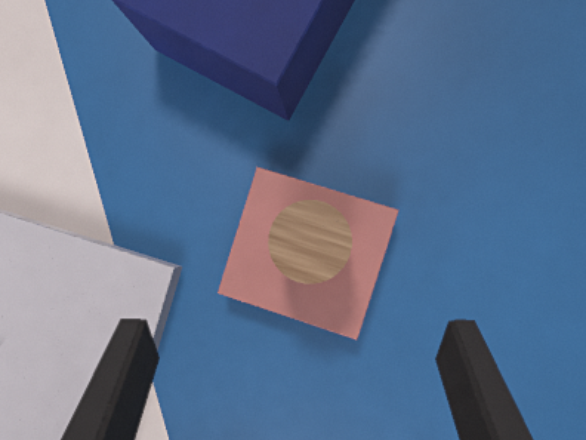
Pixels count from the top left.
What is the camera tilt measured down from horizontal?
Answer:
About 83 deg
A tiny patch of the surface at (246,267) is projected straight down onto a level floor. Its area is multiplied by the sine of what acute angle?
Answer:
About 90 deg
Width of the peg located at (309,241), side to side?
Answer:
About 3 cm
